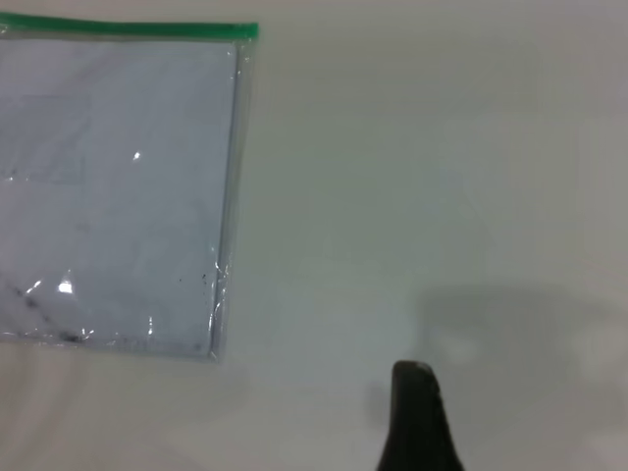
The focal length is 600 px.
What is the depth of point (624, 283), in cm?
38.5
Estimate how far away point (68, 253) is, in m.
0.426
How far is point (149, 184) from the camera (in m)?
0.427
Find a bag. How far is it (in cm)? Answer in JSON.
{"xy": [119, 186], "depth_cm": 42.9}
